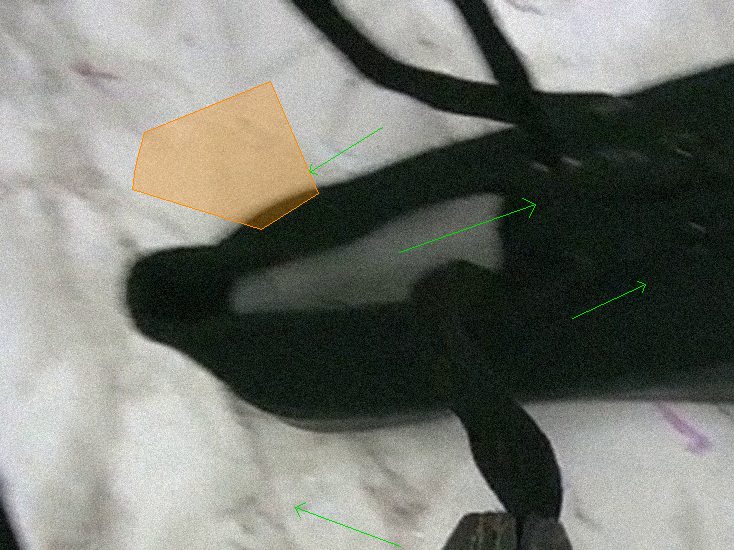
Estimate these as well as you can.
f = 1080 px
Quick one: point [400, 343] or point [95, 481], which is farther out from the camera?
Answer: point [95, 481]
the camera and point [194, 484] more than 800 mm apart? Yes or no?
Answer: no
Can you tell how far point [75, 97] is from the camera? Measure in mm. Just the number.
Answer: 365
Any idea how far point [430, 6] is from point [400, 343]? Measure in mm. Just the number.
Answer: 119
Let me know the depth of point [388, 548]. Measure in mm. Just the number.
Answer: 299
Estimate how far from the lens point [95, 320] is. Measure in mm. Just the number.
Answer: 345
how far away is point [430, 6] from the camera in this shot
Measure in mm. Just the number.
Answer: 331
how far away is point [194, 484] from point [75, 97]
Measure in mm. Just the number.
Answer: 129
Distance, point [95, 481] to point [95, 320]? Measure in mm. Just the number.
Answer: 49
